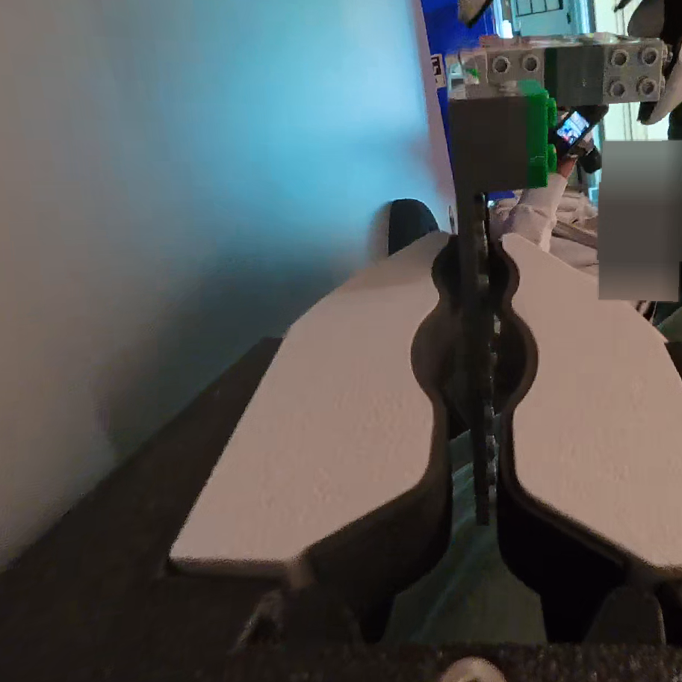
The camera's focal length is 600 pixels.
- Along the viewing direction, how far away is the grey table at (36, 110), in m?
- 0.116 metres
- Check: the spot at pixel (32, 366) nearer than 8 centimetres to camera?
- No
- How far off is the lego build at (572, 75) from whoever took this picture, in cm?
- 12.6 centimetres
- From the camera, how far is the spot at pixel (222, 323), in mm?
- 166 millimetres
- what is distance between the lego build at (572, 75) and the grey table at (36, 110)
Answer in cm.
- 10.7 centimetres
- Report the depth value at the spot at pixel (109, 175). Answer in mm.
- 132 millimetres
